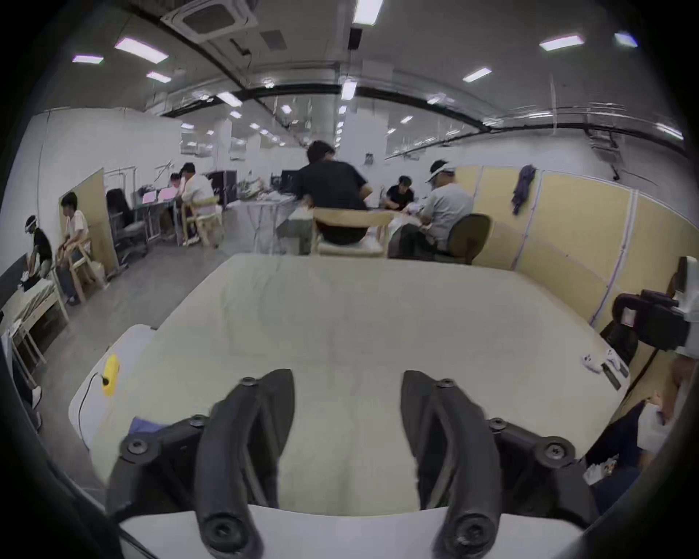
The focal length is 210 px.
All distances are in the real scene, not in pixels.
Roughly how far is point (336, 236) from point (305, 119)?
739.1cm

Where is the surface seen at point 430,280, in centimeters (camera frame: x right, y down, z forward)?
(38.2, -0.3, 93.8)

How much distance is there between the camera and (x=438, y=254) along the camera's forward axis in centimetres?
161.2

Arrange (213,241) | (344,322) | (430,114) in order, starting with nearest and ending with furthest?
(344,322) < (213,241) < (430,114)

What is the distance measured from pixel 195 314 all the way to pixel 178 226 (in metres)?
3.02

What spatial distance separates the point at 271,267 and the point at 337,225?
493 mm

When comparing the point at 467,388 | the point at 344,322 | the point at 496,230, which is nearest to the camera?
the point at 467,388

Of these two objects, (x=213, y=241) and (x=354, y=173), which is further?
(x=213, y=241)

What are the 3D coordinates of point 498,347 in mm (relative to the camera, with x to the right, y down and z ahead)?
(484, 217, 540)

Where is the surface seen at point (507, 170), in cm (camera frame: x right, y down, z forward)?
(173.5, -122.1, 163.3)

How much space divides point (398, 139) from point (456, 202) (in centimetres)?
658.1

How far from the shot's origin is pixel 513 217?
1.62 meters

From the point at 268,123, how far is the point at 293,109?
108.3cm

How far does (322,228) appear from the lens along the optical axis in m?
1.36

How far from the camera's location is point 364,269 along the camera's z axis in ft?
3.21

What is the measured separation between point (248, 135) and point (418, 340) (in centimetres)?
854.9

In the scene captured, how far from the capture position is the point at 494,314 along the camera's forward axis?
2.327 ft

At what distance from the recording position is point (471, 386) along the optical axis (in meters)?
0.42

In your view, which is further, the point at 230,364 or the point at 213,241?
the point at 213,241

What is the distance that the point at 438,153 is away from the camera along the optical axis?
3.09 meters

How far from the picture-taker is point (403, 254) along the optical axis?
2088mm

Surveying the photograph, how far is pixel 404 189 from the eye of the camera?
9.931 ft

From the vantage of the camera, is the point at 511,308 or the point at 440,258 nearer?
the point at 511,308
